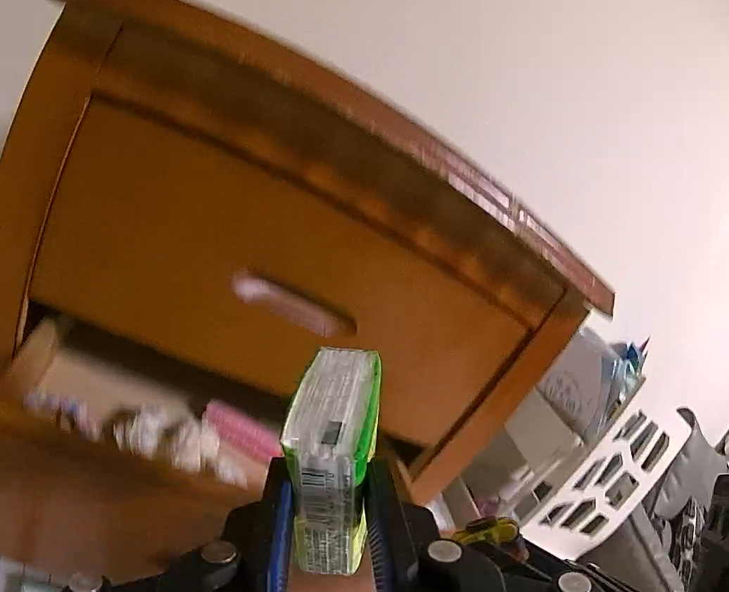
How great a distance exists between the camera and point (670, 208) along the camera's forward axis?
0.76 m

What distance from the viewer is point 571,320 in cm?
35.0

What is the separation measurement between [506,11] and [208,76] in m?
0.54

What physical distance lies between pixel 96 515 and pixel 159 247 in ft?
0.54

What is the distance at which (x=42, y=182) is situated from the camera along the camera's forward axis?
19.2cm

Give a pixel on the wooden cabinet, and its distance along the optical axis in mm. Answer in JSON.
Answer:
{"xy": [214, 228], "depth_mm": 252}

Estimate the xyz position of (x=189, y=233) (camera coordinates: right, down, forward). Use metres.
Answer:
(-0.106, -0.040, 0.249)

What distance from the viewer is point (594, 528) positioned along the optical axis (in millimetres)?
766

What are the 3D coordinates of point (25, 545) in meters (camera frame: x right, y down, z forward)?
(-0.220, 0.156, 0.180)

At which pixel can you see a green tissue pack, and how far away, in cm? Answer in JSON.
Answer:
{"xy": [336, 433], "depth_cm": 10.5}

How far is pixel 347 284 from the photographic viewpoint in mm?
289

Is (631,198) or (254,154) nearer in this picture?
(254,154)

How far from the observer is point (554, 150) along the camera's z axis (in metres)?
0.65

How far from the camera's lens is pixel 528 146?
0.64 m

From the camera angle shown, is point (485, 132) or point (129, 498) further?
point (485, 132)

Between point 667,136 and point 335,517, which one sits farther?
point 667,136

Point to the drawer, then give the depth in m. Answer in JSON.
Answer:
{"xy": [60, 440], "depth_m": 0.163}

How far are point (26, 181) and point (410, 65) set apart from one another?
20.19 inches

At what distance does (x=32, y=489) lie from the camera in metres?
0.17

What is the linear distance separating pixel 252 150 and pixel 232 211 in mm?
40
